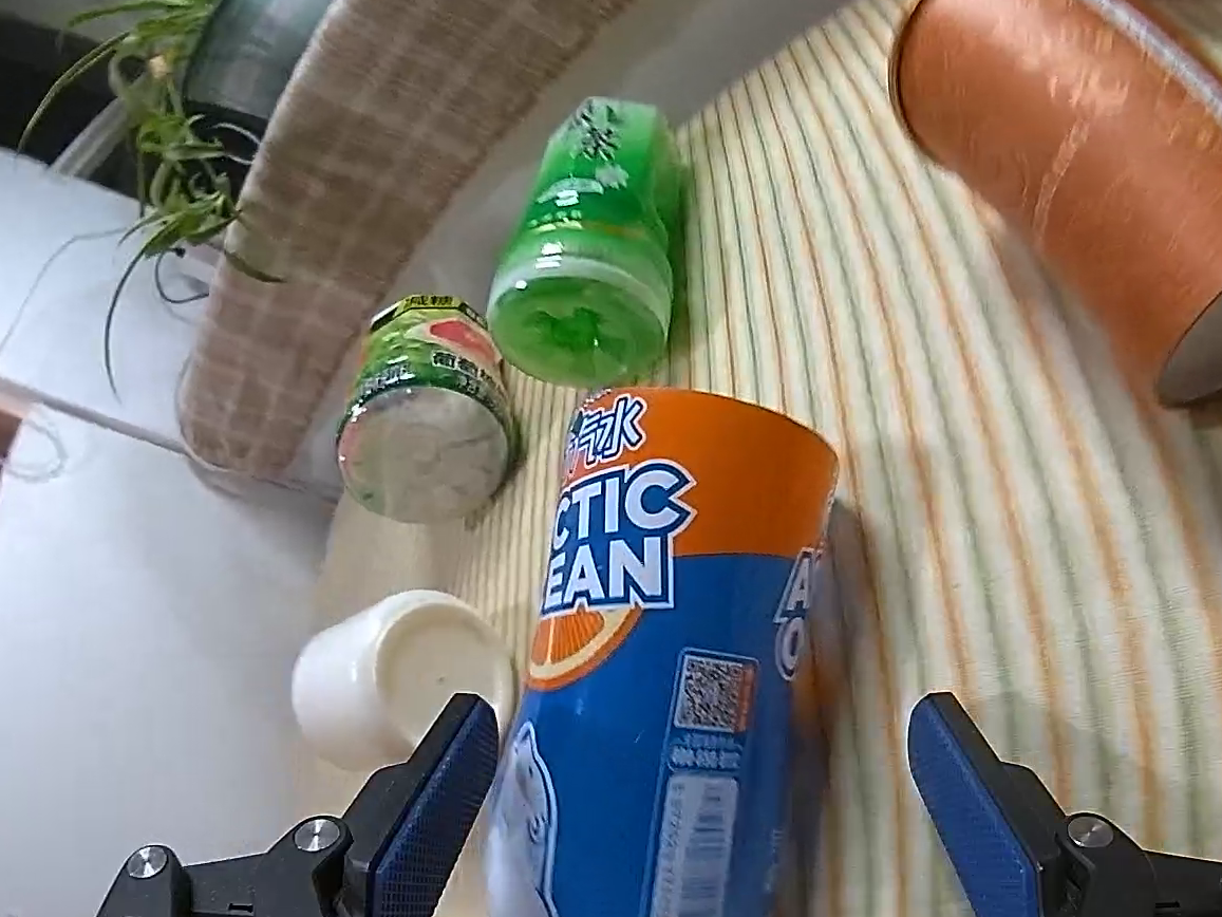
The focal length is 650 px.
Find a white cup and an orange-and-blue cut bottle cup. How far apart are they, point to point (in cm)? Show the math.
White cup: at (373, 676), depth ~ 18.8 cm
Orange-and-blue cut bottle cup: at (637, 824), depth ~ 10.2 cm
Offset in the image plane ~ 9.6 cm
Depth offset = 18.8 - 10.2 = 8.6 cm
Total distance = sqrt(offset in the image plane**2 + depth offset**2) = sqrt(9.6**2 + 8.6**2) = 12.9 cm
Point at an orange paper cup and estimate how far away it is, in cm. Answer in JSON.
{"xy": [1035, 75], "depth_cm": 7.5}
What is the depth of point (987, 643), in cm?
11.9
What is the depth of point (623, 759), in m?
0.105
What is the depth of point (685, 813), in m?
0.104
